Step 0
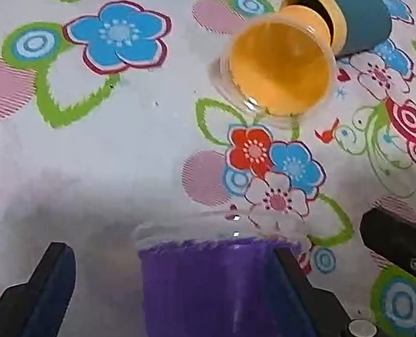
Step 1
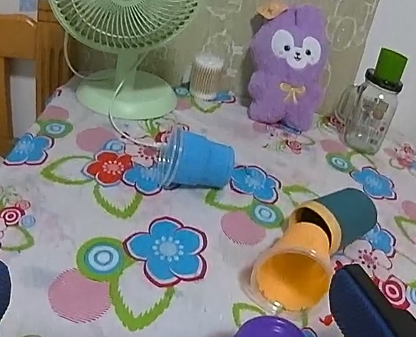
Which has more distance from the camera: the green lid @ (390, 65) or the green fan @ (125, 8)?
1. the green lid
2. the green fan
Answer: 1. the green lid
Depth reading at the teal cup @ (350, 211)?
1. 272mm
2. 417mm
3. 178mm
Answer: 2. 417mm
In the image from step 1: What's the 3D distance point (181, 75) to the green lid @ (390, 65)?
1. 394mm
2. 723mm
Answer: 1. 394mm
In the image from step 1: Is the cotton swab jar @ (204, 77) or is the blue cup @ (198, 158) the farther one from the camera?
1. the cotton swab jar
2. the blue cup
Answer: 1. the cotton swab jar
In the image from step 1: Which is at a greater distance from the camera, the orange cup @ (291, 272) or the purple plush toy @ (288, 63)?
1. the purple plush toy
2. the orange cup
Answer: 1. the purple plush toy
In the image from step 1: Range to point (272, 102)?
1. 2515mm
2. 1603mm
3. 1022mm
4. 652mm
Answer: 4. 652mm
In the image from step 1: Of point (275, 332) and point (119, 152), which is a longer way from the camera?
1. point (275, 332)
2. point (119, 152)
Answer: 2. point (119, 152)
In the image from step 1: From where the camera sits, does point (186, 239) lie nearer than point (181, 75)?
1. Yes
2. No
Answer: 1. Yes
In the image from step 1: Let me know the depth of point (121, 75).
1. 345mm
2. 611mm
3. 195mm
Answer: 2. 611mm
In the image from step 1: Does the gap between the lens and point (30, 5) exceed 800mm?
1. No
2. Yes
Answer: 1. No
